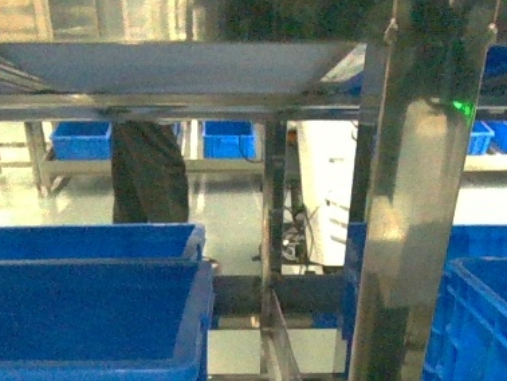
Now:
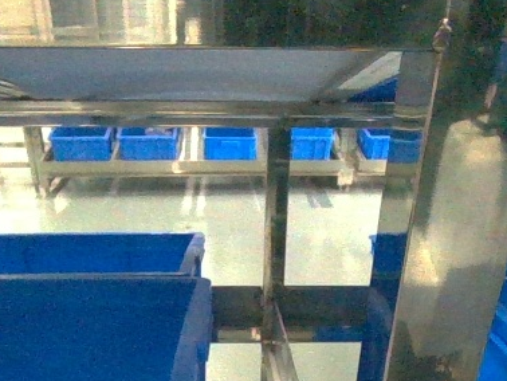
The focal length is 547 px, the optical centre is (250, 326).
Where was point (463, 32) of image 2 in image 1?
[407, 29]
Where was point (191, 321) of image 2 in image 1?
[194, 296]
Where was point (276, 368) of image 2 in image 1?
[275, 350]
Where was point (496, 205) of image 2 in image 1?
[442, 168]
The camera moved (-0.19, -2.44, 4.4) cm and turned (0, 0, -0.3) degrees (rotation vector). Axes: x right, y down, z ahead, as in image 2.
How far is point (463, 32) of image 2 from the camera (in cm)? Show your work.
Same point in image 1: (407, 29)
Lens distortion: small
Without the rotation = (407, 29) rotated by (0, 0, 0.3) degrees = (409, 30)
Parallax in x = 409 - 463 = -54 px
Pixels from centre = 409 - 250 = 159 px
Depth = (focal length × move right - pixels from centre × move ahead) / parallax = (547 × (-0.19) - 159 × 4.4) / (-54) = (-103.93 - 699.6) / (-54) = -803.53 / (-54) = 14.9 cm
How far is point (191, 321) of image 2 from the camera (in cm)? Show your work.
Same point in image 1: (194, 296)
Lens distortion: small
Without the rotation = (194, 296) rotated by (0, 0, 0.3) degrees = (194, 296)
Parallax in y = 296 - 321 = -25 px
Pixels from centre = 296 - 326 = -30 px
Depth = (focal length × move down - pixels from centre × move ahead) / parallax = (547 × (-2.44) - (-30) × 4.4) / (-25) = (-1334.68 - (-132)) / (-25) = -1202.68 / (-25) = 48.1 cm
